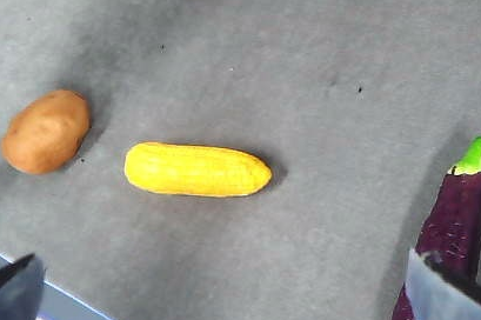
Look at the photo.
**Question:** How far to go forward till I'm level with the orange-brown rounded vegetable at (47,131)? Roughly is fine.
**Answer:** 362 millimeters

**Question:** How far do I need to slide sideways to line up with the orange-brown rounded vegetable at (47,131)? Roughly is fine.
**Answer:** Left: 173 millimeters

